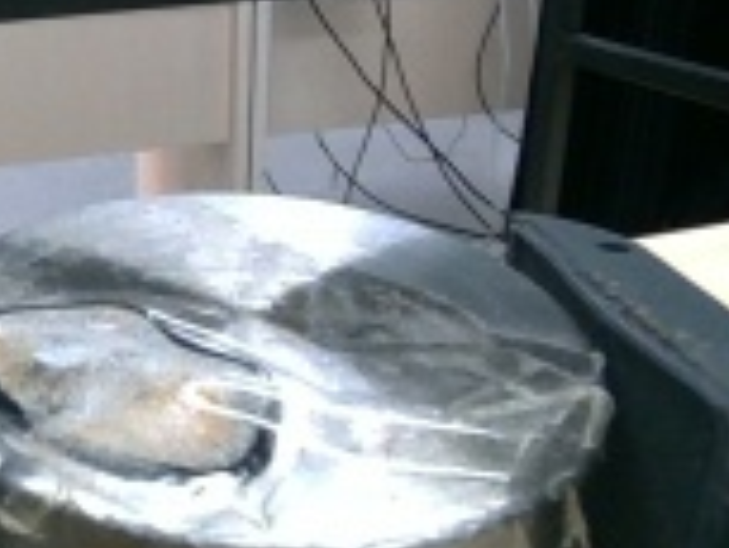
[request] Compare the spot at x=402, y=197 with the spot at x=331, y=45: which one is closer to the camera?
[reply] Out of the spot at x=402, y=197 and the spot at x=331, y=45, closest to the camera is the spot at x=331, y=45.
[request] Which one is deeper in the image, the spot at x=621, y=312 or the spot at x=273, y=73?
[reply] Out of the spot at x=273, y=73 and the spot at x=621, y=312, the one further from the camera is the spot at x=273, y=73.
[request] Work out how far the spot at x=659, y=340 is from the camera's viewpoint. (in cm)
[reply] The estimated depth of the spot at x=659, y=340 from the camera is 8 centimeters.
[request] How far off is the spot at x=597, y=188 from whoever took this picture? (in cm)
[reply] The camera sees the spot at x=597, y=188 at a depth of 159 centimeters.
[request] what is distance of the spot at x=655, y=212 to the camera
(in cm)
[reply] The photo places the spot at x=655, y=212 at a depth of 162 centimeters.
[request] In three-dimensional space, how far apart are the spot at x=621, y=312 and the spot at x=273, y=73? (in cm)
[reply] The Euclidean distance from the spot at x=621, y=312 to the spot at x=273, y=73 measures 168 centimeters.
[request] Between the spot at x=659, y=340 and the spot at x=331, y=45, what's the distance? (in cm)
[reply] Measured in 3D, the distance from the spot at x=659, y=340 to the spot at x=331, y=45 is 171 centimeters.
